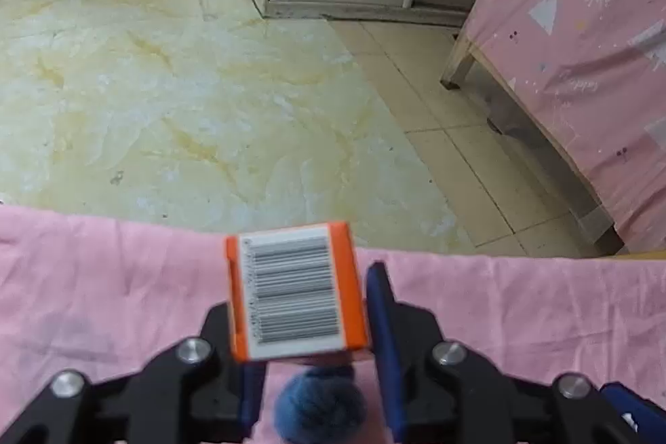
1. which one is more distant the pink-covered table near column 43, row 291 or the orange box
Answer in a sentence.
When the pink-covered table and the orange box are compared by camera distance, the farther is the pink-covered table.
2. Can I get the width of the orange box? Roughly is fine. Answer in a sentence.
The real width of the orange box is roughly 27 millimeters.
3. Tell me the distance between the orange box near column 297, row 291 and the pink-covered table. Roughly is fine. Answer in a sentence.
The orange box and the pink-covered table sit about 141 millimeters from each other.
